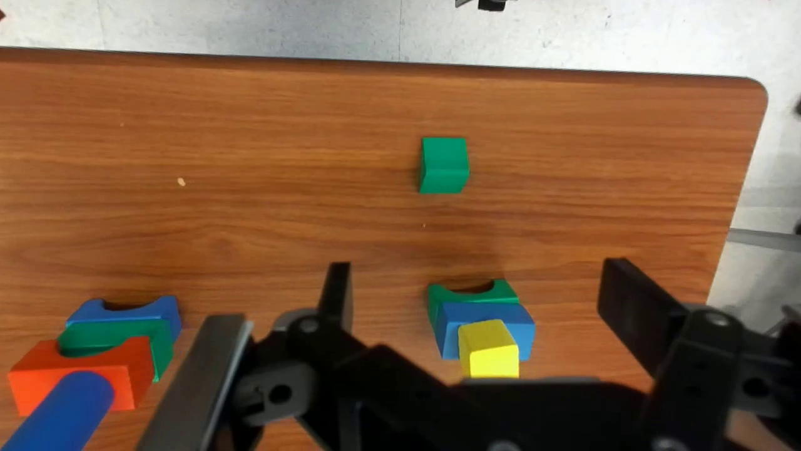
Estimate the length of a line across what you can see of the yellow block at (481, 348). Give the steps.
Actual size ≈ 3.7 cm
Edges: (459, 348), (518, 348)
Size in pixels = 518 - 459 = 59 px
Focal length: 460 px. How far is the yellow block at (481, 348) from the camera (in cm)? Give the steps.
Depth = focal length × actual size / size in pixels = 460 × 3.7 / 59 = 28.8 cm
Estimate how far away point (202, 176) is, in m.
0.312
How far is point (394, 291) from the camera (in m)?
0.358
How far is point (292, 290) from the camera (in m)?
0.349
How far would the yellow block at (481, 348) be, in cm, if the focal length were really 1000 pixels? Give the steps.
Depth = focal length × actual size / size in pixels = 1000 × 3.7 / 59 = 62.7 cm
